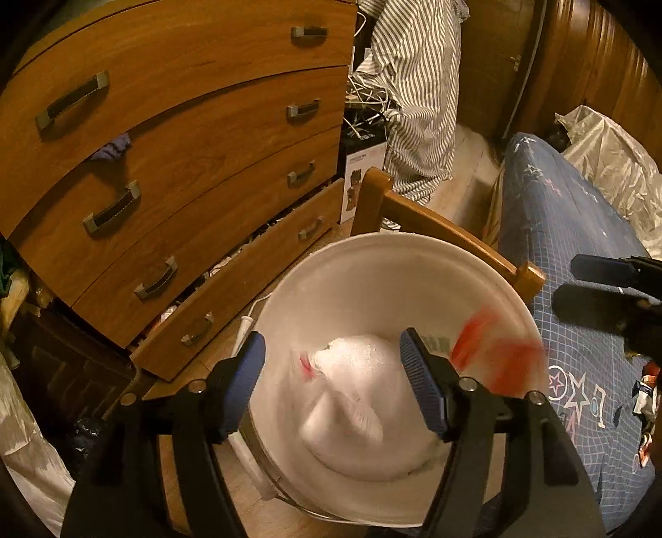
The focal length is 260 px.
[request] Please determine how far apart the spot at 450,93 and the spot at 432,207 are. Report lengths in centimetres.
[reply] 68.5 centimetres
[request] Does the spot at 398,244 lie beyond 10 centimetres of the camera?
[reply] yes
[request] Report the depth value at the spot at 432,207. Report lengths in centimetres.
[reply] 104.5 centimetres
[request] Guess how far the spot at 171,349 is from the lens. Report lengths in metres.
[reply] 0.469 metres
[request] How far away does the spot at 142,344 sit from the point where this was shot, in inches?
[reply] 15.4 inches
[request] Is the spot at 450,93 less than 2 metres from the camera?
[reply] yes
